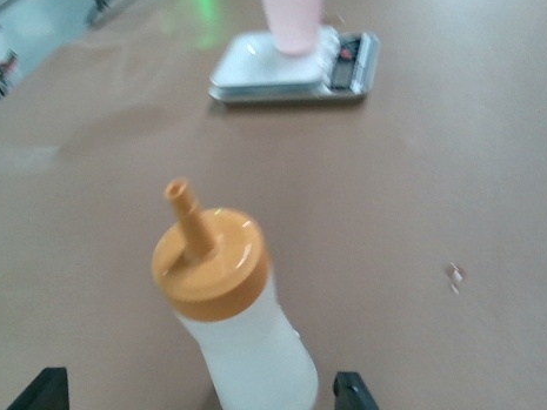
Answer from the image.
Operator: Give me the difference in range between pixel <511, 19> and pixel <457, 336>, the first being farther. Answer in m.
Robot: approximately 0.306 metres
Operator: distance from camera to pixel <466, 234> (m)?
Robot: approximately 0.391 metres
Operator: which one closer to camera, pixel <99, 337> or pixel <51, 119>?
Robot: pixel <99, 337>
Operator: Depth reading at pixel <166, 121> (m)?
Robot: approximately 0.606 metres
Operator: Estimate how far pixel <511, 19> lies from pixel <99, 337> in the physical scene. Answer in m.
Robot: approximately 0.642 metres
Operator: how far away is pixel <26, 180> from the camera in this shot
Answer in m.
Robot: approximately 0.565 metres
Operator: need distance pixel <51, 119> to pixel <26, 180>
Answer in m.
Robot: approximately 0.148 metres
